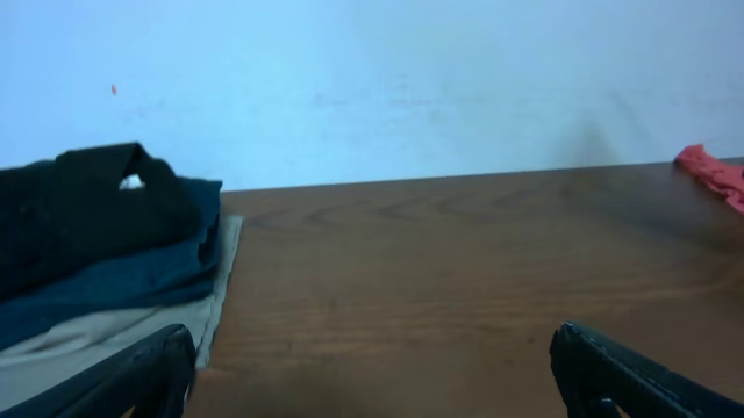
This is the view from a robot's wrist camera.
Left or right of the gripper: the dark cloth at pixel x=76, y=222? That's left.
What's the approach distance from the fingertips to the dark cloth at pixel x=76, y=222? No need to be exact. The dark cloth at pixel x=76, y=222: 0.24 m.
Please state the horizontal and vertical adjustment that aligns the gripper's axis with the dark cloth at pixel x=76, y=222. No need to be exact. It's 0.28 m to the left and 0.09 m down.
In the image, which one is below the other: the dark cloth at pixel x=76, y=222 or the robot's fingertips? In the image, the robot's fingertips are below the dark cloth at pixel x=76, y=222.
